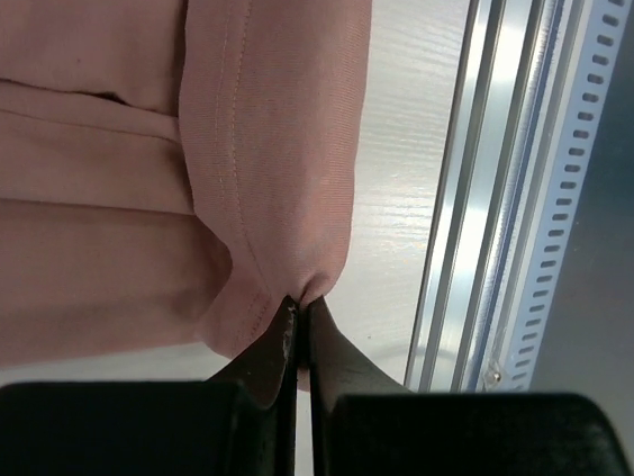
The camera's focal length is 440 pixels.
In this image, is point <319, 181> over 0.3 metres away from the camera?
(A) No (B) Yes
A
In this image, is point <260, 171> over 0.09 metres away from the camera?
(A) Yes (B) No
A
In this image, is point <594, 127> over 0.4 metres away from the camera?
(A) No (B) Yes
A
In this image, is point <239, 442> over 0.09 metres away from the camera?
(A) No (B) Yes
A
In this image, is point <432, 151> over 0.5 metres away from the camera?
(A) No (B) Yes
A
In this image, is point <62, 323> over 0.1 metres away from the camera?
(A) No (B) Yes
B
